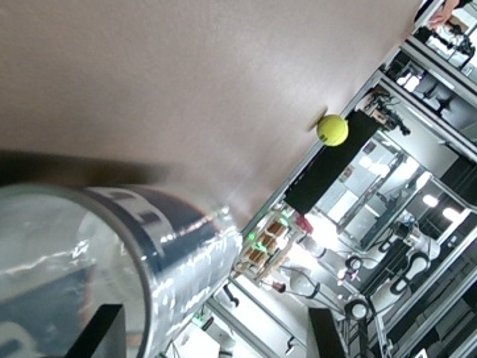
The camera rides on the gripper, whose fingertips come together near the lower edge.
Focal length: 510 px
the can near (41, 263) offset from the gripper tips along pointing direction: 2 inches
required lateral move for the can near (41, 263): Left
